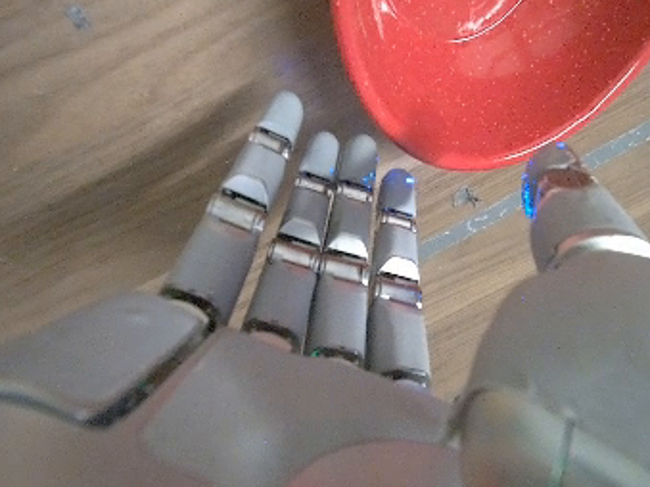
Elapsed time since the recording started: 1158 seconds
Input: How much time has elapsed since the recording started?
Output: 1158 seconds have elapsed since the recording started.
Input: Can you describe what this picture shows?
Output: A grey robotic hand with its fingers extended is over a wood-grain surface, next to a shiny red bowl-shaped object.
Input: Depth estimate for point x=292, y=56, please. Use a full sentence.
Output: Point x=292, y=56 is at a depth of 195 millimeters.
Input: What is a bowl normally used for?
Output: A bowl is normally used for holding food or liquids.
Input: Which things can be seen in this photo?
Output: A robotic hand, a red bowl-like dish, and a wood-grain surface with a grey strip on it are in view.
